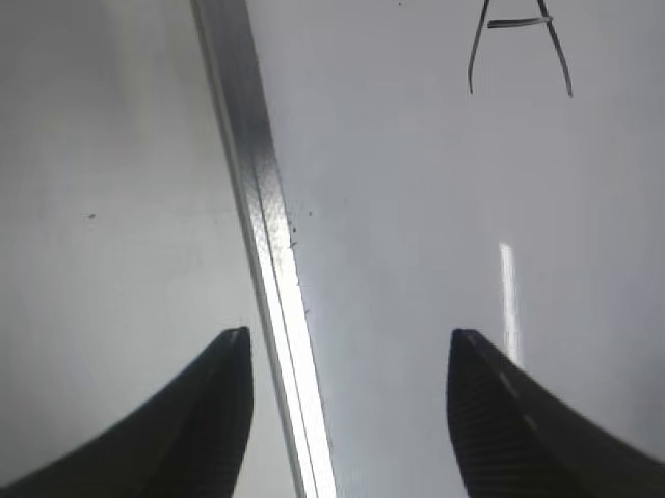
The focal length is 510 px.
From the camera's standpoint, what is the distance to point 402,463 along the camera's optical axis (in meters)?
0.288

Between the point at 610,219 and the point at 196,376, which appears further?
the point at 610,219

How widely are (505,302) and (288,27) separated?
0.185 m

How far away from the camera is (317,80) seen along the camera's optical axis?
0.223m

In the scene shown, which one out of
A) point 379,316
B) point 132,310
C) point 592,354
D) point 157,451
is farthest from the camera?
point 592,354

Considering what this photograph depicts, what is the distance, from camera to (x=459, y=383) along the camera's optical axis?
0.108 metres

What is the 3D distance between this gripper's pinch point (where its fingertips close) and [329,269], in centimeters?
12.6

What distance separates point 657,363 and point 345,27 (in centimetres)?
29.9

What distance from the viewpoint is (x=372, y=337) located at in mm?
263

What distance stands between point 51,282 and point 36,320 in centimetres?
1.7

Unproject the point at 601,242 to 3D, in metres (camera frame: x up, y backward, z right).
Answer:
(-0.006, -0.301, 0.157)

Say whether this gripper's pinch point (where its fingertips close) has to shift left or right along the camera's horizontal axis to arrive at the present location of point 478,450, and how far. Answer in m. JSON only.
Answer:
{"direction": "right", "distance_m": 0.025}

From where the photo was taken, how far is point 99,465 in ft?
0.223

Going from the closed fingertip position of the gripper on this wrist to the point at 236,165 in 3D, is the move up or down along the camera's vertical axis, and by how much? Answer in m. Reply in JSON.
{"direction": "up", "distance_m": 0.061}

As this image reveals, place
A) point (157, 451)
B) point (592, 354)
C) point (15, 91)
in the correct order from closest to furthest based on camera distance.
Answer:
point (157, 451) < point (15, 91) < point (592, 354)

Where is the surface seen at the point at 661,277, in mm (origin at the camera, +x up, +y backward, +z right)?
(-29, -326, 207)

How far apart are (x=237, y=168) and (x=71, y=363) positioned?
10.9cm

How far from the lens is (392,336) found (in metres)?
0.267

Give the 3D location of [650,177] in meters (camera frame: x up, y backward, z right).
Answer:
(0.032, -0.304, 0.187)

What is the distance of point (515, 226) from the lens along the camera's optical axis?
27.8 cm

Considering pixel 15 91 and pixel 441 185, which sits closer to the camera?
pixel 15 91

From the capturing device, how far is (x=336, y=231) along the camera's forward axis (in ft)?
0.796

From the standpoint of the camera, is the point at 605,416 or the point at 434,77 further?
the point at 605,416

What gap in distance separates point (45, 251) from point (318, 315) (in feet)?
0.397

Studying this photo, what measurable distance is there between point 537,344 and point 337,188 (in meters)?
0.160

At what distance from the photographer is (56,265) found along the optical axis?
20.8 cm

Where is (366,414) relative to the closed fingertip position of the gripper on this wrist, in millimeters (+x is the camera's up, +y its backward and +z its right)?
(-65, -151, 16)
